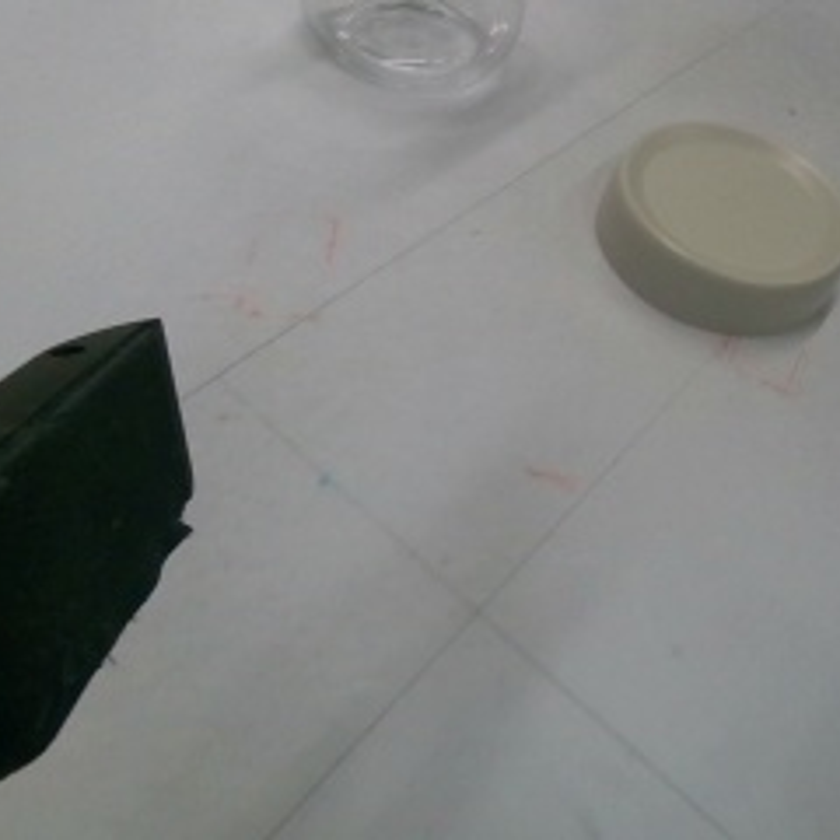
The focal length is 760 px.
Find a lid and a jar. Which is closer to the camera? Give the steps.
Lid: pixel (722, 229), depth ≈ 23.8 cm
Jar: pixel (414, 40), depth ≈ 30.0 cm
Comparison: 23.8 < 30.0
Closer: lid
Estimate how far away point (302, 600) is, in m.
0.170
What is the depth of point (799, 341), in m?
0.244
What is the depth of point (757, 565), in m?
0.195
